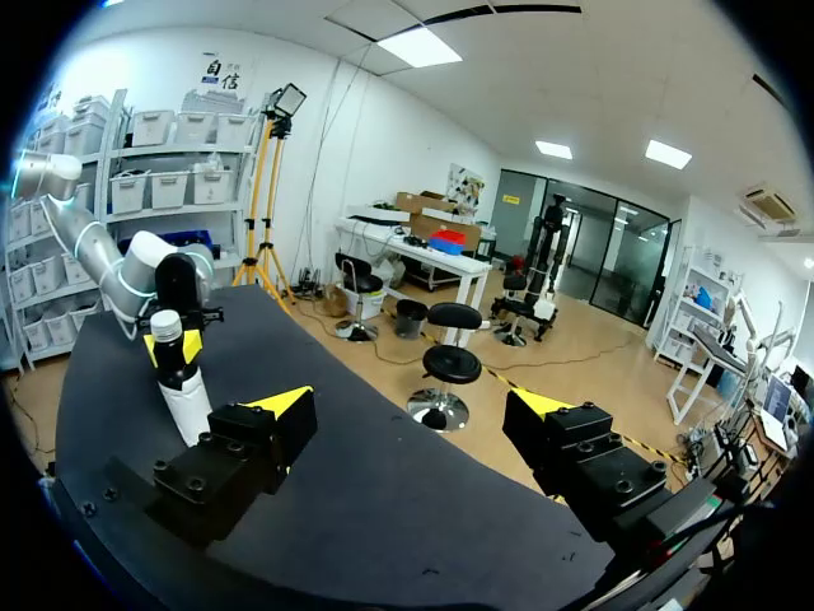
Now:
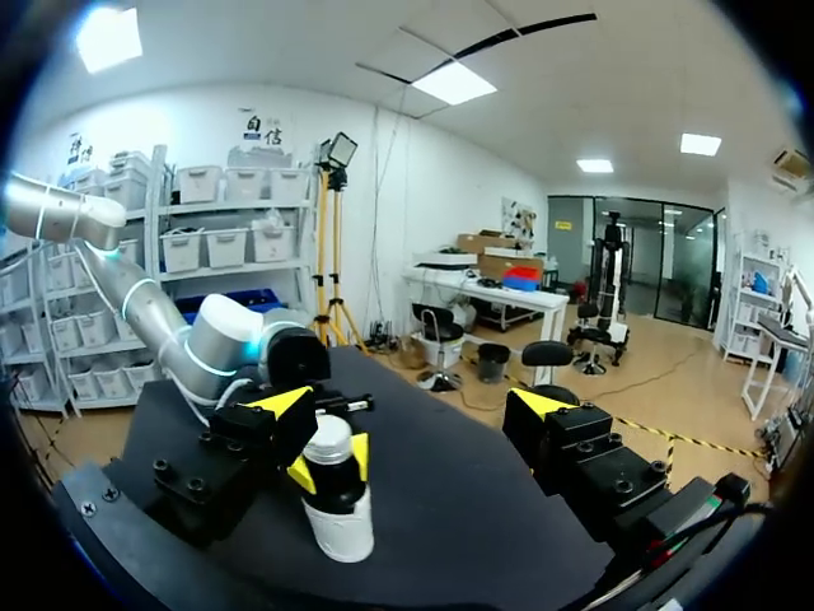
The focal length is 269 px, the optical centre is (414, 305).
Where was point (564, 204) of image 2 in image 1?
[516, 179]
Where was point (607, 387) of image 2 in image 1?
[525, 360]
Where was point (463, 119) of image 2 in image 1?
[424, 81]
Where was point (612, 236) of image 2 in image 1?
[553, 217]
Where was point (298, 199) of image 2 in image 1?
[241, 144]
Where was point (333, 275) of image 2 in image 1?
[266, 220]
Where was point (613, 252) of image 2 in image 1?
[551, 233]
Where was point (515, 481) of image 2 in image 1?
[345, 414]
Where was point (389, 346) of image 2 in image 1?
[315, 294]
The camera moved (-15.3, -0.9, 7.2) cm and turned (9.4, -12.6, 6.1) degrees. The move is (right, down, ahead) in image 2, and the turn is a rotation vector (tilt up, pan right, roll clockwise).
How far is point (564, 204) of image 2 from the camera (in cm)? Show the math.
In image 1: (516, 179)
Lens distortion: too large to triangulate
Depth by eye ~ 442.8 cm
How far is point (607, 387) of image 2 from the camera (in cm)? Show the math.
In image 1: (525, 360)
Lens distortion: too large to triangulate
Depth by eye ~ 177.1 cm
